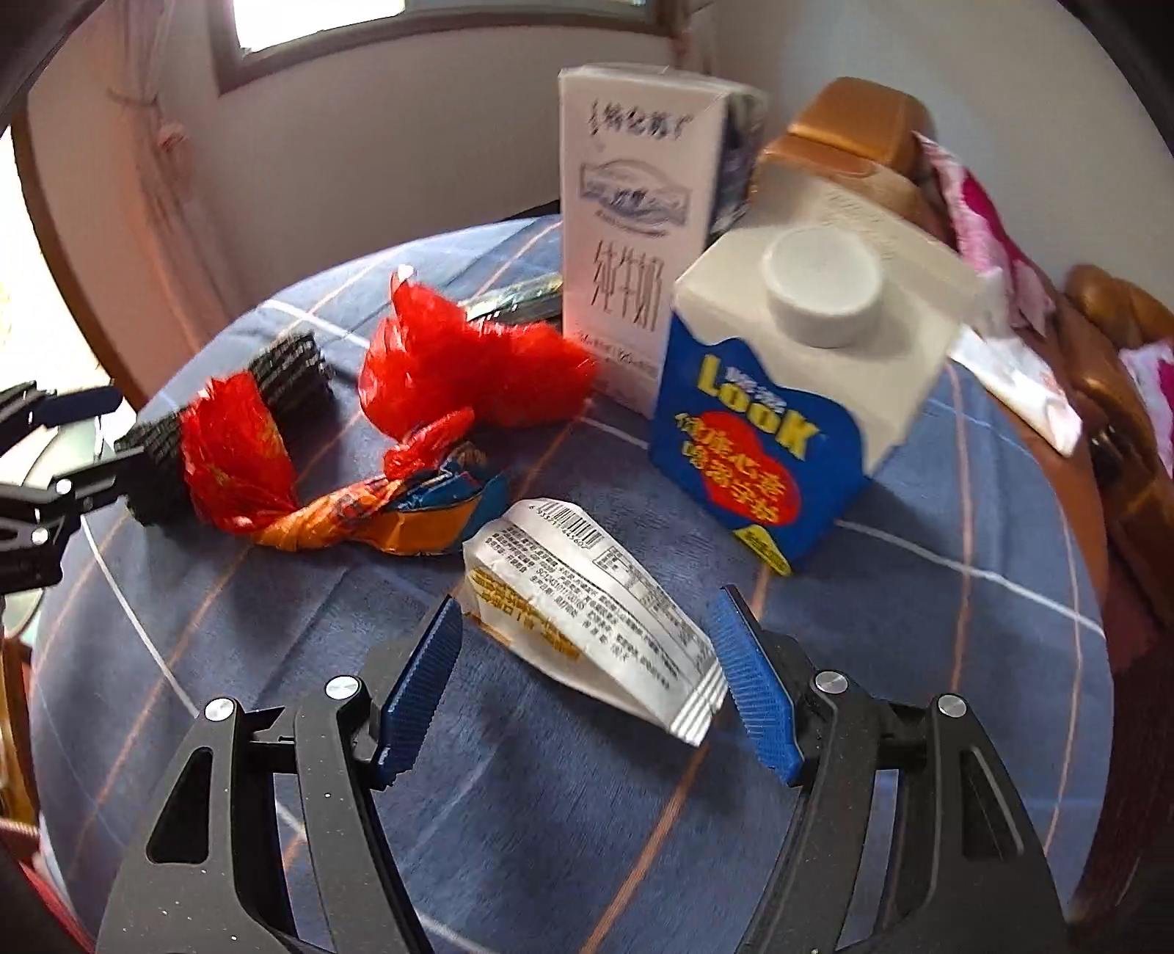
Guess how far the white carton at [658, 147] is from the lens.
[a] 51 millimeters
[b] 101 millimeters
[b] 101 millimeters
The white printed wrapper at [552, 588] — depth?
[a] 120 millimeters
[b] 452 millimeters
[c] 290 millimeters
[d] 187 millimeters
[a] 120 millimeters
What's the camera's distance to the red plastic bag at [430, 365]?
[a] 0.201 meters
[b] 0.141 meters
[b] 0.141 meters
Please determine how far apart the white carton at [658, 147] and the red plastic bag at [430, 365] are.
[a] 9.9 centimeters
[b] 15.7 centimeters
[a] 9.9 centimeters
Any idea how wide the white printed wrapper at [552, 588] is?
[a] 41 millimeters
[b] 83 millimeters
[a] 41 millimeters
